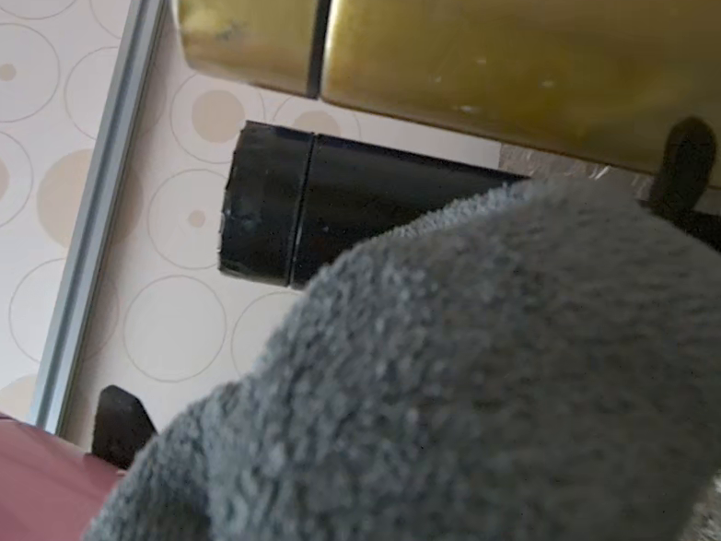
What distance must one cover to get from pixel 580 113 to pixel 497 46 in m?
0.024

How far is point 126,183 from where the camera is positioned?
0.699 metres

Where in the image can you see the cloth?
(435, 415)

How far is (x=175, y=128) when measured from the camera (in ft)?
2.316

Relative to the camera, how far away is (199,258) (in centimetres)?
70.3

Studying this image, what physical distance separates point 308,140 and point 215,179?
18.92 inches

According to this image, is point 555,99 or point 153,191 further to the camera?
point 153,191

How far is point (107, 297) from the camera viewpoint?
693 millimetres

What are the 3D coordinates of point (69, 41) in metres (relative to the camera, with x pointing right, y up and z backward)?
(-0.319, 0.241, -0.701)

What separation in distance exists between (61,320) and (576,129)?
639 millimetres

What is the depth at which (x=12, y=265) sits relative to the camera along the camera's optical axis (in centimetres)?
68.9

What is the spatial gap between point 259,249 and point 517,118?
14.5 centimetres

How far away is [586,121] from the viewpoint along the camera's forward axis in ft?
0.403

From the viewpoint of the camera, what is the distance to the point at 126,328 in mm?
694

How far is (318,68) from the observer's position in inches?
4.77

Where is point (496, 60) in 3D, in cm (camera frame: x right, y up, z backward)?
(2.7, 3.8, -11.4)
